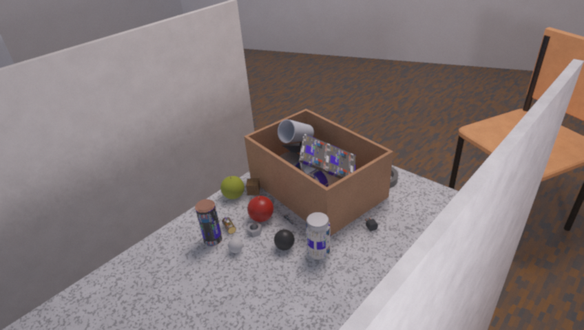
The range from the camera to the ball seen at (284, 239) is 1.08 m.
The range from the camera to the block seen at (253, 186) is 1.30 m.
The range from the camera to the surface at (569, 148) is 1.69 m.
The range from the camera to the battery seen at (228, 225) is 1.17 m.
The range from the camera to the surface at (83, 121) is 1.29 m.
The range from the camera to the surface at (279, 244) is 1.08 m.
Of the surface at (215, 238) and the surface at (503, 328), the one farther from the camera is the surface at (503, 328).
Comparing how far the surface at (226, 181) and the surface at (310, 240) are from the camera, the nearer is the surface at (310, 240).
